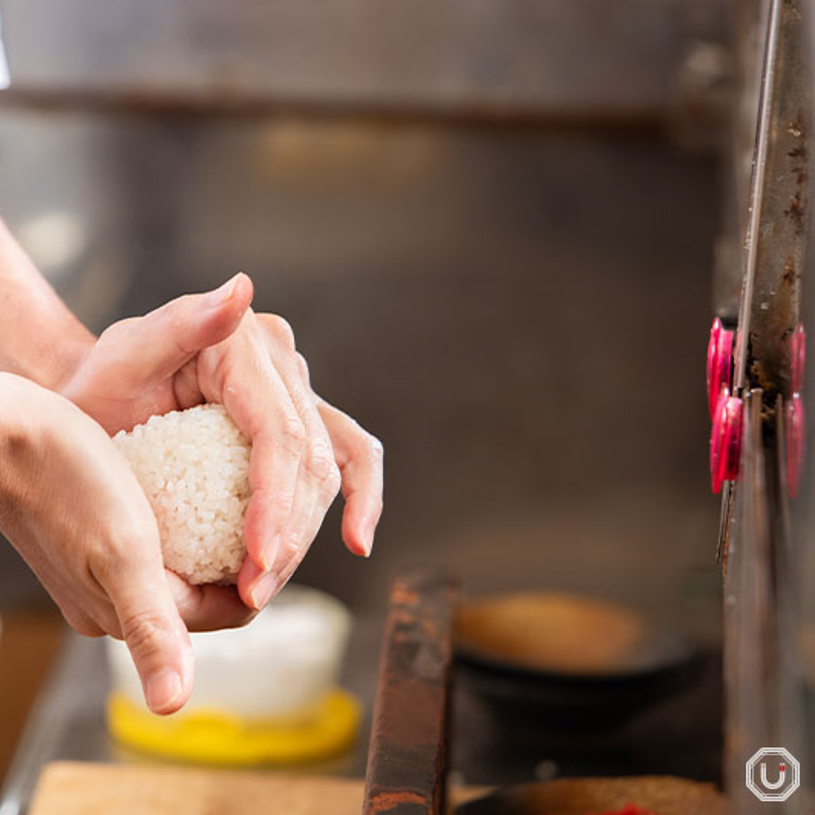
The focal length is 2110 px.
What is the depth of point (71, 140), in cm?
185.1
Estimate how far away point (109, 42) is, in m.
1.800
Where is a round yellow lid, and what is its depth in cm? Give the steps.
Location: (238, 733)
Edges: (112, 733), (354, 733)
Apparent size = 354 − 112 = 242 px
Actual size ≈ 13.9 cm
Depth = focal length × actual size / apparent size = 2110 × 13.9 / 242 = 121.2 cm
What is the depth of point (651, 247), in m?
1.791
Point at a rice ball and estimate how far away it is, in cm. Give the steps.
Location: (195, 489)
Edges: (176, 411), (216, 582)
Apparent size = √((216 − 176)² + (582 − 411)²) = 176 px
Actual size ≈ 7.2 cm
Depth = focal length × actual size / apparent size = 2110 × 7.2 / 176 = 86.3 cm
